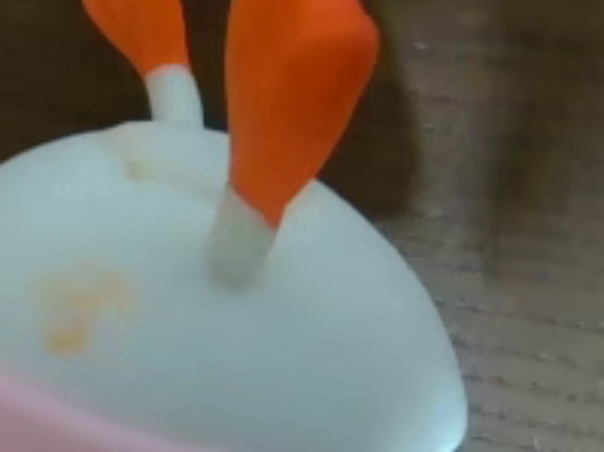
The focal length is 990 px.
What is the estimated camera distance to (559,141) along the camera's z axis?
0.410 ft

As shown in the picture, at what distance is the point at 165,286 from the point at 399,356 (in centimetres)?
2.3

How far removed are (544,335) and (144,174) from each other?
68 millimetres

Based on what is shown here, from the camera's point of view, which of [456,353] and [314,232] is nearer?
[314,232]

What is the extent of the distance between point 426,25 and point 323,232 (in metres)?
0.040

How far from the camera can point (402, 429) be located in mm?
87

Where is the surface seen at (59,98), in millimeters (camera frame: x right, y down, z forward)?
(-29, -15, 116)

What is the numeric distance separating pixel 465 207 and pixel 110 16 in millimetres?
48

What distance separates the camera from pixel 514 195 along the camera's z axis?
0.126 metres

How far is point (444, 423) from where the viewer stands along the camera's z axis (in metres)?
0.094

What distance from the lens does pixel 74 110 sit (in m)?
0.117

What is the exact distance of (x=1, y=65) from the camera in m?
0.114

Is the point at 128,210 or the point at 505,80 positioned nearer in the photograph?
the point at 128,210

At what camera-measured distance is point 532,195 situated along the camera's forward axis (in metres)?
0.126

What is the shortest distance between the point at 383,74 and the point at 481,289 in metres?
0.030

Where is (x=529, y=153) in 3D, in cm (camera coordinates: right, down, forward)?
(2.5, -0.8, 12.5)

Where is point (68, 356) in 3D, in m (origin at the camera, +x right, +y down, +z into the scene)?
(-0.018, 0.010, 0.072)

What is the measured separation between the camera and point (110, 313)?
0.243ft

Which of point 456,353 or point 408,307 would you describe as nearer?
point 408,307

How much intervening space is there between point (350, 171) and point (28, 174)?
1.95 inches

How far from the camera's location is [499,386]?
133 mm
